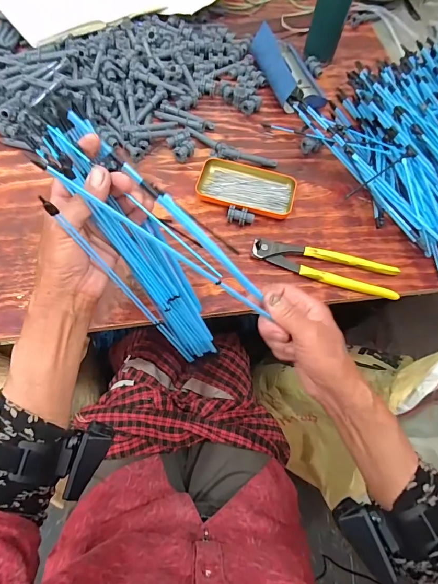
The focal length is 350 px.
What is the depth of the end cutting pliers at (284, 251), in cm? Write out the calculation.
Edges: (252, 253), (397, 293)
Real size parallel to the image plane ≈ 20.8 cm
Size in pixels = √((397 - 252)² + (293 - 253)²) = 150 px
Distance from the camera = focal length × real size / size in pixels = 350 × 20.8 / 150 = 48.5 cm
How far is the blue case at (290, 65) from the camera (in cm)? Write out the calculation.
Edges: (264, 22), (317, 110)
Real size parallel to the image plane ≈ 18.2 cm
Size in pixels = √((317 - 264)² + (110 - 22)²) = 103 px
Distance from the camera = focal length × real size / size in pixels = 350 × 18.2 / 103 = 61.8 cm
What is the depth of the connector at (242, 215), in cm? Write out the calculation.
Edges: (227, 213), (254, 220)
Real size parallel to the image plane ≈ 4.1 cm
Size in pixels = √((254 - 227)² + (220 - 213)²) = 28 px
Distance from the camera = focal length × real size / size in pixels = 350 × 4.1 / 28 = 51.2 cm
